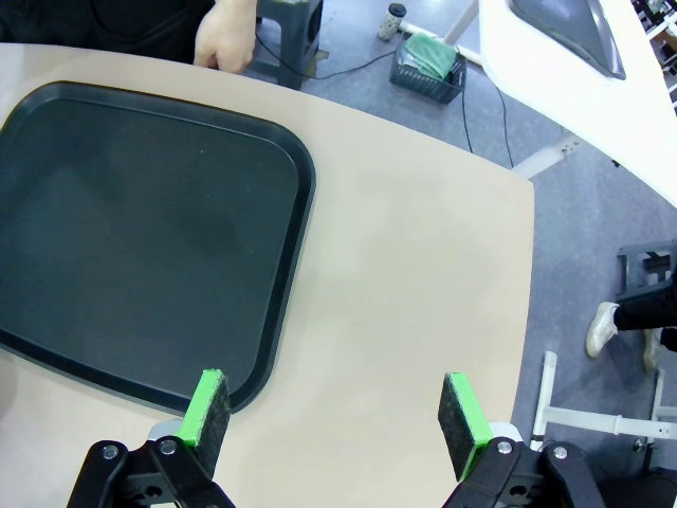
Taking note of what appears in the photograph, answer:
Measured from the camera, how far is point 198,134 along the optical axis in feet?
1.074

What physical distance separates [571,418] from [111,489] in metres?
1.442

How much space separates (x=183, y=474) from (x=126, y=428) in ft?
0.841

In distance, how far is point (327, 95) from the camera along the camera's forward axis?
1300mm

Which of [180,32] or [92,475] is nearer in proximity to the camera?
[92,475]

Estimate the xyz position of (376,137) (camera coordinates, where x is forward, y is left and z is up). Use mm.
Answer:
(373, -37, 127)

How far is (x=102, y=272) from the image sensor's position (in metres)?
0.285

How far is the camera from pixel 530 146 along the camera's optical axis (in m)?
1.463

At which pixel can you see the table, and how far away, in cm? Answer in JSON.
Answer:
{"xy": [413, 265], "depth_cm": 35.5}

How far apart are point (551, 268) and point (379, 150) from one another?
4.117ft

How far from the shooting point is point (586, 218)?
143.7 centimetres

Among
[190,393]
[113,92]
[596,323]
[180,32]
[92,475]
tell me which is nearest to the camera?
[92,475]

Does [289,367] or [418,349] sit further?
[418,349]

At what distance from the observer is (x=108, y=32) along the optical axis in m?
0.357

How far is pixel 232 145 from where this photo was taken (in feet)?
1.091

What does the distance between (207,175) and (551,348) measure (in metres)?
1.389

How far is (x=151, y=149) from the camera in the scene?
1.031 feet

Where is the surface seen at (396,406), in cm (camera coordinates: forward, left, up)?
(32.6, -5.1, -13.0)
